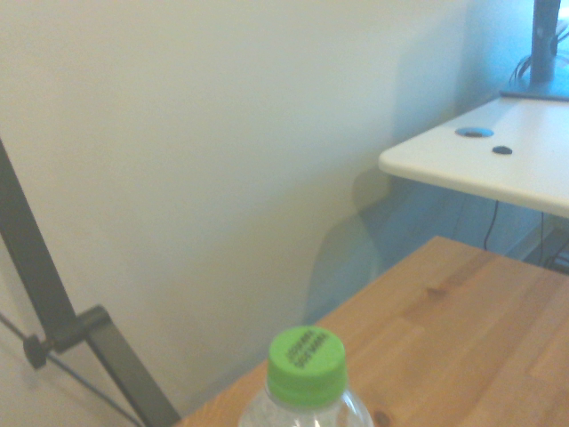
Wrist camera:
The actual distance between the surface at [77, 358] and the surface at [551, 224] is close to 182 cm.
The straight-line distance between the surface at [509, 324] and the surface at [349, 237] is 56 cm.
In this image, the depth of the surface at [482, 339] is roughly 50 cm.
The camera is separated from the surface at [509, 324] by 52 cm.
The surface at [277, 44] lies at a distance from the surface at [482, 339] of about 48 cm.
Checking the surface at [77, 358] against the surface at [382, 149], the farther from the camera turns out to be the surface at [382, 149].
